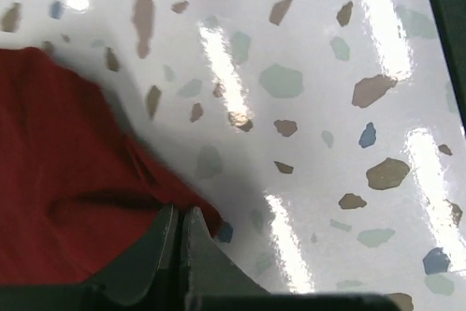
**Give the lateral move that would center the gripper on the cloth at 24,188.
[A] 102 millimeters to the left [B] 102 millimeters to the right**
A

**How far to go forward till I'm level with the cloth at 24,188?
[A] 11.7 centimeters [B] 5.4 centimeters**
B

